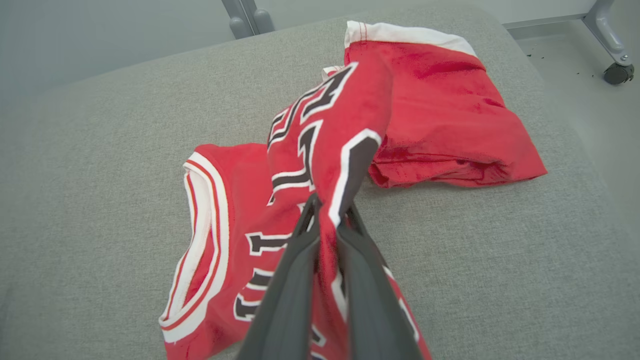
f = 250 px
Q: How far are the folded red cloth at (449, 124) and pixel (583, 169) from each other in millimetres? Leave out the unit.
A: 154
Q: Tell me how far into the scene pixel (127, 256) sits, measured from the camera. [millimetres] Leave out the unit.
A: 237
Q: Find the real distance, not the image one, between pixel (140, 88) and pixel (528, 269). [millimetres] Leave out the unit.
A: 500
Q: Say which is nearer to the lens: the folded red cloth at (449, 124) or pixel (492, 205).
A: folded red cloth at (449, 124)
